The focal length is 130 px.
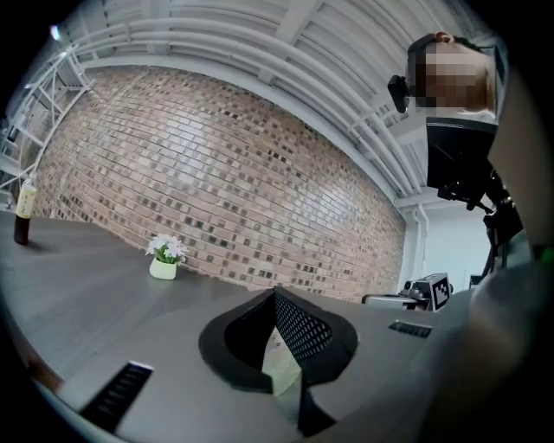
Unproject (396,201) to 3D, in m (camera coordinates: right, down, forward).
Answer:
(2.198, -0.331, 1.878)

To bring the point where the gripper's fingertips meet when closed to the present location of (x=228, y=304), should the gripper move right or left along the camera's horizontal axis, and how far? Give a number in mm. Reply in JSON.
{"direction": "left", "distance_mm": 229}

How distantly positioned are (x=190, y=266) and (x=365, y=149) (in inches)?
95.38

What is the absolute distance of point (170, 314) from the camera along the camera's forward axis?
0.940ft

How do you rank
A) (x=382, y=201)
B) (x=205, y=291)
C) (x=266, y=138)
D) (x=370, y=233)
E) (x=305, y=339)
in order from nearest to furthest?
(x=305, y=339) → (x=205, y=291) → (x=266, y=138) → (x=370, y=233) → (x=382, y=201)

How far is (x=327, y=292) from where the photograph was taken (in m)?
1.116

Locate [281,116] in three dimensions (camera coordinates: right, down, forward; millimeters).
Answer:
(51, -1005, 1081)

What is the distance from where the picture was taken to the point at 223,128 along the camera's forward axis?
858mm

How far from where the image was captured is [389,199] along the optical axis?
1832 mm

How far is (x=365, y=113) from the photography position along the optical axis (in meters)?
0.940

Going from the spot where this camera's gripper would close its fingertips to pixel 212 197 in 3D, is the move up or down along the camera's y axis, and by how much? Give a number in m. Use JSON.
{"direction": "up", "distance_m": 0.195}

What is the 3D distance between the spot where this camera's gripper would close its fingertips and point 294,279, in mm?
987

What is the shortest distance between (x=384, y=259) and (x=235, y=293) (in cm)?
213.0

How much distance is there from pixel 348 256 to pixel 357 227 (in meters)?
0.356

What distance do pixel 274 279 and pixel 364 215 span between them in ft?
4.327

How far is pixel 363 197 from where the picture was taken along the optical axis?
57.33 inches

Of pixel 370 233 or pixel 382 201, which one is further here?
pixel 382 201

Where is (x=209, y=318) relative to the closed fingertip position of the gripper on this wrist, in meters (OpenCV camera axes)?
(-0.242, 0.298, 0.254)

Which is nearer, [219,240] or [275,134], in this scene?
[219,240]

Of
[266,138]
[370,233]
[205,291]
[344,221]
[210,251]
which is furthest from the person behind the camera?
[370,233]

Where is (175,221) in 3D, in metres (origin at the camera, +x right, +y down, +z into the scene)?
(-0.634, 0.017, 0.700)

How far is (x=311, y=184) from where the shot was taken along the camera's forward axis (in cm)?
112.8

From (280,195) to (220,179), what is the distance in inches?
17.74

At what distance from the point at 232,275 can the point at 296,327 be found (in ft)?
2.820

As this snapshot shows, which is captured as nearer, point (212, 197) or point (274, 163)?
point (212, 197)

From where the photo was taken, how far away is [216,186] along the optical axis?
0.820 m

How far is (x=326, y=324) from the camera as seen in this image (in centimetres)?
5.1
